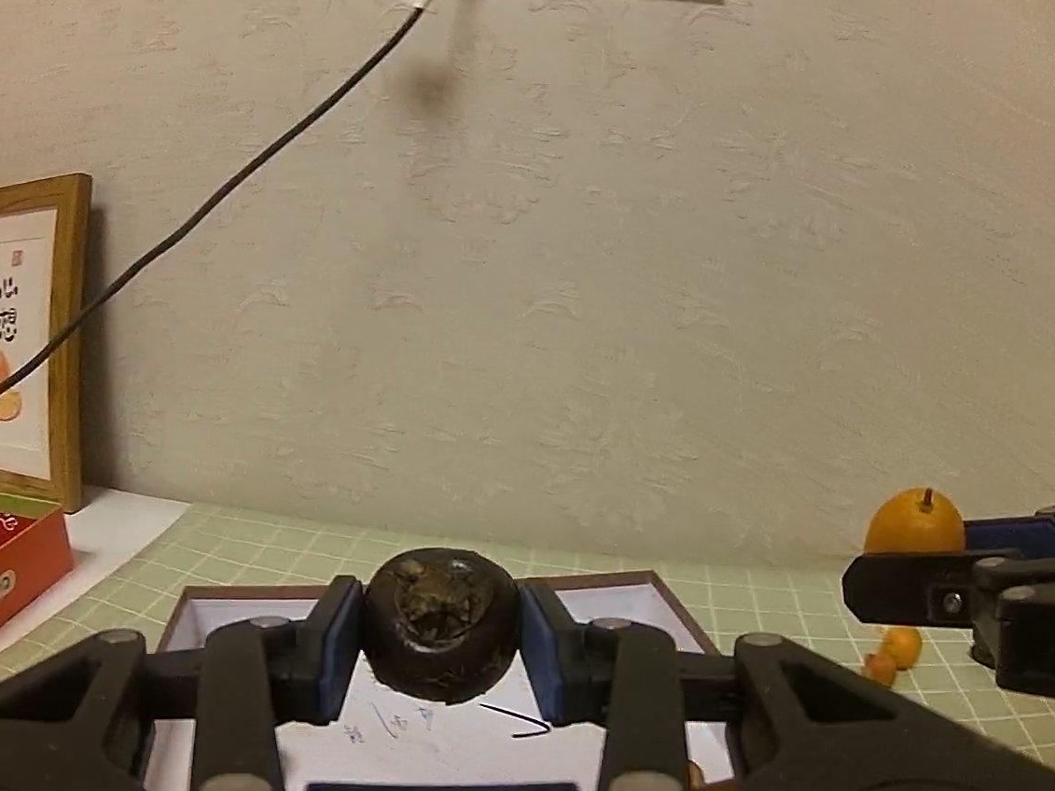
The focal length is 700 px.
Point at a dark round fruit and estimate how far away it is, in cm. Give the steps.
Location: (441, 618)
Edges: (441, 548), (441, 700)
Span in the image = 700 - 548 = 152 px
Physical span ~ 3.1 cm
Depth = focal length * physical span / span in the image = 700 * 3.1 / 152 = 14.3 cm
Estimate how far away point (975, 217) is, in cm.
45.7
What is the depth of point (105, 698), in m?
0.07
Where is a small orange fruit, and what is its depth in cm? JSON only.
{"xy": [918, 521], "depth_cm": 15.1}
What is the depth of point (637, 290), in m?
0.55
